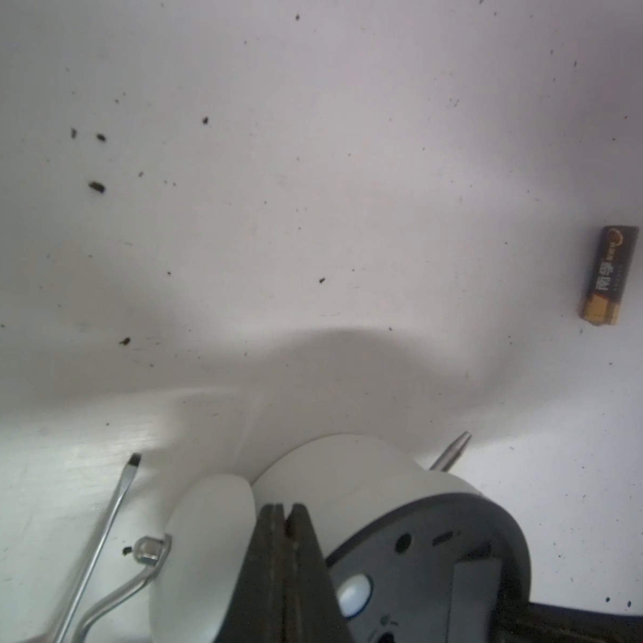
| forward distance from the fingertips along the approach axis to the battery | 4.6 inches |
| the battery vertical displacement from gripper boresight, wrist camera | 0.8 inches up |
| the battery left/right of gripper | right |
